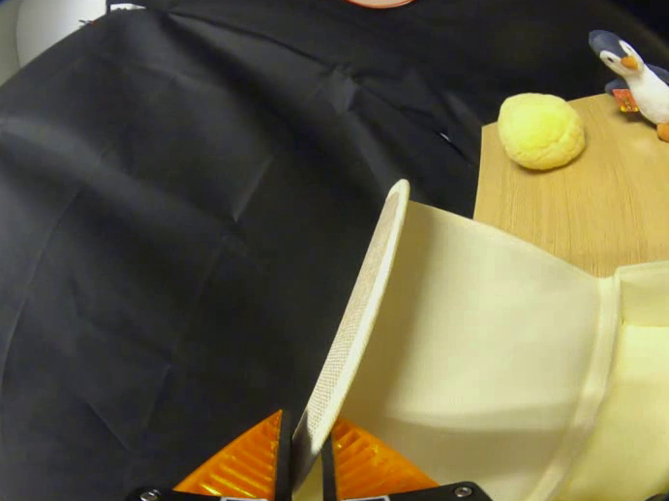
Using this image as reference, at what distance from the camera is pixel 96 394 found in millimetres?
446

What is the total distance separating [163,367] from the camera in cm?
54.5

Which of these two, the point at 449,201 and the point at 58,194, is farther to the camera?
the point at 449,201

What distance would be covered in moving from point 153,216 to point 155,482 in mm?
710

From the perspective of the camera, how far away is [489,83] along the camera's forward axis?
0.707 metres

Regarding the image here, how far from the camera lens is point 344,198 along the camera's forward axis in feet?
2.983

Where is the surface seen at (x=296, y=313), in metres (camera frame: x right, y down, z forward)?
(-0.090, 0.175, 0.749)

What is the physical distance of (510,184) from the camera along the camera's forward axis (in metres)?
0.551

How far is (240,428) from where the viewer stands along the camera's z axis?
1.972 ft

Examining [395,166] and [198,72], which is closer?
[198,72]

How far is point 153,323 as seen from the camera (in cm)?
55.8

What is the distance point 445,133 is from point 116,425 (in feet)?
4.355

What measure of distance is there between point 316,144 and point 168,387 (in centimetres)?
83.5

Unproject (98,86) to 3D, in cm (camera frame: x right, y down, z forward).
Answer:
(-60.8, -54.7, 56.3)

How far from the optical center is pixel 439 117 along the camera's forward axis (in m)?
0.937

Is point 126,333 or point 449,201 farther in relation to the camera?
point 449,201

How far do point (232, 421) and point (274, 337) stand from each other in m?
0.255

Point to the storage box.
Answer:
(642, 388)
